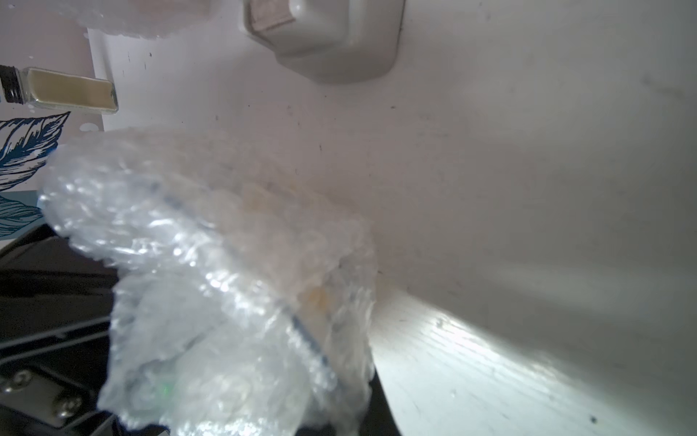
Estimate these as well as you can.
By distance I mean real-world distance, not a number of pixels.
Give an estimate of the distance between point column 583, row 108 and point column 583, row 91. 4 mm
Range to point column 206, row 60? 189 mm
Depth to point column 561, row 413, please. 84 mm
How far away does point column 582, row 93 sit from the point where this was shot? 67 mm
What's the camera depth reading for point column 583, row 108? 68 mm
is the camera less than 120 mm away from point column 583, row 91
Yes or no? Yes
